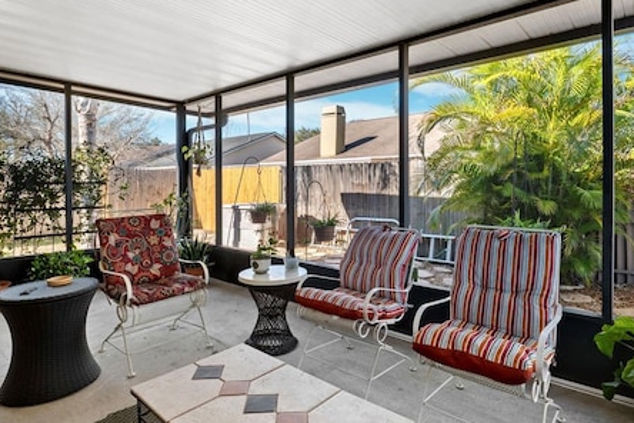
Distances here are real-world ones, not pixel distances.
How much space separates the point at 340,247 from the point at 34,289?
3.23m

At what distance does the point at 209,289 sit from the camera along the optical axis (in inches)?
211

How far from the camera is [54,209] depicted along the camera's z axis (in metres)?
5.24

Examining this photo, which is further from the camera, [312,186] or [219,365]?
[312,186]

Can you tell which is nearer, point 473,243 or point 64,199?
point 473,243

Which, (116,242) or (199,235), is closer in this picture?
(116,242)

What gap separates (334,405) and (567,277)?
3059 mm

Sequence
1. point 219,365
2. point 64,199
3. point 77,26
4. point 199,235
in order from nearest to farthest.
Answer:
point 219,365, point 77,26, point 64,199, point 199,235

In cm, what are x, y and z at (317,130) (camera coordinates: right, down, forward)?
(3, -133, 629)

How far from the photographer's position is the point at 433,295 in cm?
337

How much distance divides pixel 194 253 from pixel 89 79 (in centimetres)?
259

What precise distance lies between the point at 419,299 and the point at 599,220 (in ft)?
5.91

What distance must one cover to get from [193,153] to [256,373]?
4.79m

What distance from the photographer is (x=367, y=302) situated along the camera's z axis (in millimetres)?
2759

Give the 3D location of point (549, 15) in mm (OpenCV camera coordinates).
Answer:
(1812, -1532, 2829)

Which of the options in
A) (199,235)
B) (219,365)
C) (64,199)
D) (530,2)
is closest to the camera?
(219,365)

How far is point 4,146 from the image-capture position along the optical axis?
4.88m

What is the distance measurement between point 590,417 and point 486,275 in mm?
985

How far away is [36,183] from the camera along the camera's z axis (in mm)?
5089

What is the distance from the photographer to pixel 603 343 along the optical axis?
2.06 m

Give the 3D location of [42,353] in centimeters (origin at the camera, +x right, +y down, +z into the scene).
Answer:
(-179, 92, 277)

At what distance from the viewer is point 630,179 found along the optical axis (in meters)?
3.45

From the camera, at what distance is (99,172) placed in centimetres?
560
